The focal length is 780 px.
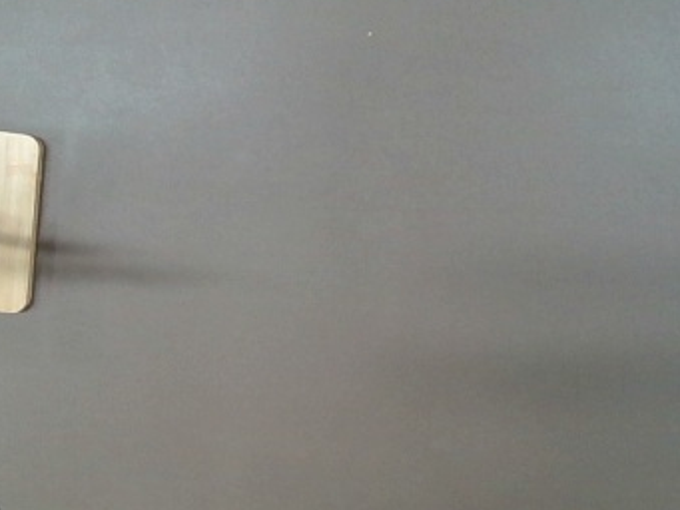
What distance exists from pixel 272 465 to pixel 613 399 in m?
0.31

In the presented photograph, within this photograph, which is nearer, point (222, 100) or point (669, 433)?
point (222, 100)

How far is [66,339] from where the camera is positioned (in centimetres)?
68.5

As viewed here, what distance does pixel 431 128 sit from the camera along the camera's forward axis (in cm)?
67.0

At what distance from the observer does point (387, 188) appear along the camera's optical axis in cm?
67.6

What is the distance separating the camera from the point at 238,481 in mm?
708

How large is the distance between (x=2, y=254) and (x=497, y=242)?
43.5cm

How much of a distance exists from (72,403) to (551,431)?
0.44 metres

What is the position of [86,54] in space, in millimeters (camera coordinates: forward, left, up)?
(652, 218, 173)

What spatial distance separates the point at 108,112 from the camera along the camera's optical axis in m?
0.66

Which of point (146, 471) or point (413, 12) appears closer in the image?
point (413, 12)

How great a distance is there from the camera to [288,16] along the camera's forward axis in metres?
0.65

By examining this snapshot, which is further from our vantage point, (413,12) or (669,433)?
(669,433)

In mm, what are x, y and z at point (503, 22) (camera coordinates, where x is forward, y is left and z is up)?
(661, -136, 194)

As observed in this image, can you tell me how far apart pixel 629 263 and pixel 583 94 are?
0.15 meters

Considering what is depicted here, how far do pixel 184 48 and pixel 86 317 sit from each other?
9.99 inches

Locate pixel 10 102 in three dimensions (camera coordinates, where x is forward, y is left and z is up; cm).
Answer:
(65.5, 28.8, 13.3)

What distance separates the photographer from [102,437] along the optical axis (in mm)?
698

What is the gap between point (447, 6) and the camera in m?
0.66

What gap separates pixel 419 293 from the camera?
690 millimetres

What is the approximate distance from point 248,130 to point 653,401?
1.419 ft
